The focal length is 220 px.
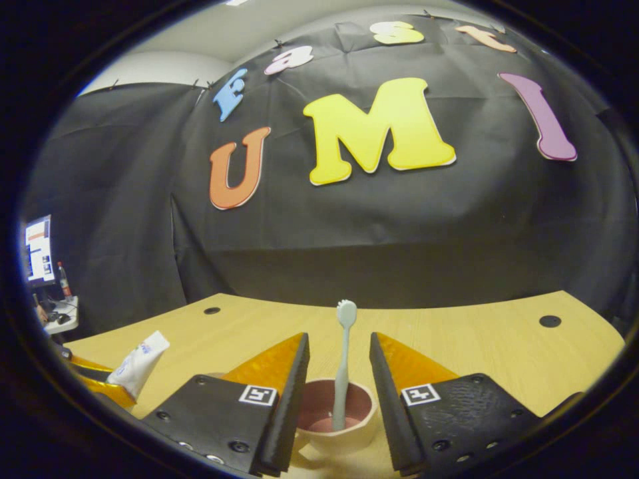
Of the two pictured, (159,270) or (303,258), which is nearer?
(303,258)

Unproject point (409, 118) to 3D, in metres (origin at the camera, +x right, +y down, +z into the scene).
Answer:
(0.195, -0.314, 0.376)

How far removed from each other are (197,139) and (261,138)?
471mm

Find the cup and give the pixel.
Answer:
(345, 438)

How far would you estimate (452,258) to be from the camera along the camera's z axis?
367mm

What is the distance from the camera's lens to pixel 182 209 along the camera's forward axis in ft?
2.56

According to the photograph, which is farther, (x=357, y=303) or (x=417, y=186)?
(x=357, y=303)

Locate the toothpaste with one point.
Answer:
[139,362]

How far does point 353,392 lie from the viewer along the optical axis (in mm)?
135

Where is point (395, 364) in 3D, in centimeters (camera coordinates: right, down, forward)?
(3.9, 7.6, 8.9)

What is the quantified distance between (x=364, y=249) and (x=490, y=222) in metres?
0.28

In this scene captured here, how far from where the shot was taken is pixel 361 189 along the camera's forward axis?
0.45m

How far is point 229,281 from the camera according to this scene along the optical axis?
683 mm

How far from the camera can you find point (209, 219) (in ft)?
2.35

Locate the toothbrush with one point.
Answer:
(343, 359)

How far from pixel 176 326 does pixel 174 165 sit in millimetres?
841

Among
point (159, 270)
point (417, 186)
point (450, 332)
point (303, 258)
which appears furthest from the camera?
point (159, 270)

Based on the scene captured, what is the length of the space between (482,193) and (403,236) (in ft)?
0.65

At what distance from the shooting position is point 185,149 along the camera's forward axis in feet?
2.66

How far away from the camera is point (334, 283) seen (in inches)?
19.79
